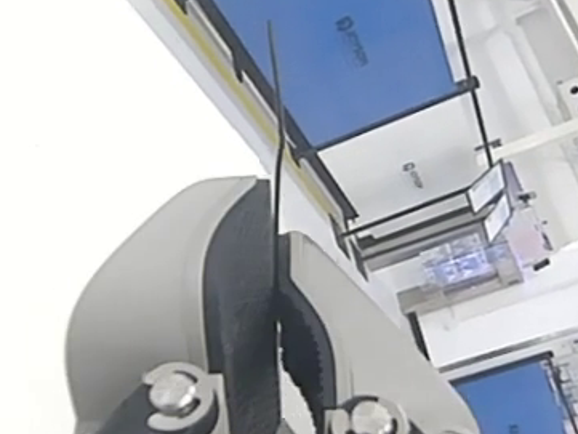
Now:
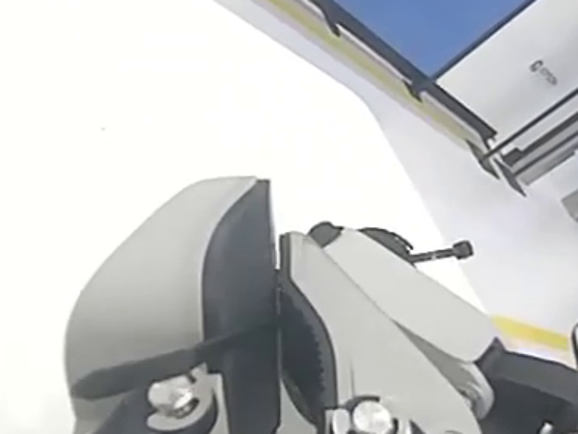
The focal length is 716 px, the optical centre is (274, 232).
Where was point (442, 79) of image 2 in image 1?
[324, 152]
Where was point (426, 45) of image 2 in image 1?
[318, 118]
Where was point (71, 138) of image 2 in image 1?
[5, 139]
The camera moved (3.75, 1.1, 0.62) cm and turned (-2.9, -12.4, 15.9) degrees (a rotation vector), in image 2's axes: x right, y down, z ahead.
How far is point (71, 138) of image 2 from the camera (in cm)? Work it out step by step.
In image 1: (5, 139)
Lens distortion: small
Corrected for the turn = (5, 139) rotated by (2.9, 12.4, -15.9) degrees = (149, 161)
Disparity in x = 149 − 71 = 78 px
Pixels from centre = 149 − 274 = -125 px
Depth = (focal length × move right − pixels from centre × move ahead) / disparity = (716 × 3.75 − (-125) × 0.62) / 78 = (2685 − (-77.5)) / 78 = 2762.5 / 78 = 35.4 cm
